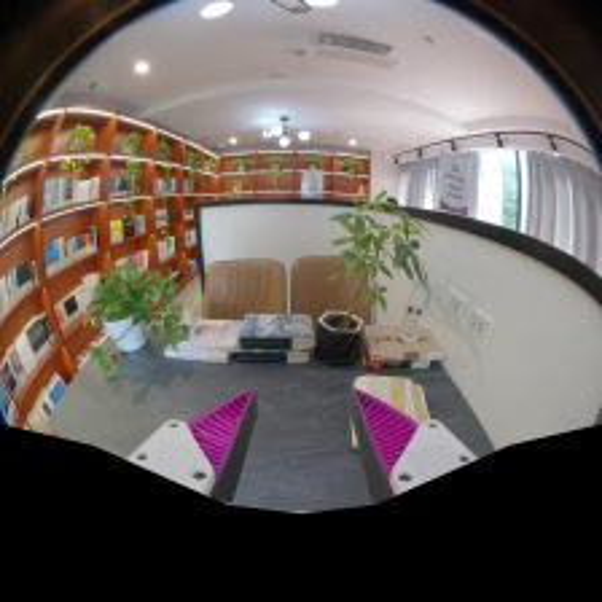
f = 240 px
From the lens, the spot at <305, 323> is about 688mm away.
The z-distance from the camera to the spot at <229, 318> is 1156mm.
Looking at the spot at <154, 224> and the spot at <213, 275>, what sits nearer the lens is the spot at <213, 275>.
Checking the spot at <382, 130> against the spot at <425, 127>, the one with less depth is the spot at <425, 127>.
The straight-line distance between the spot at <305, 323> and the spot at <229, 318> is 599mm.
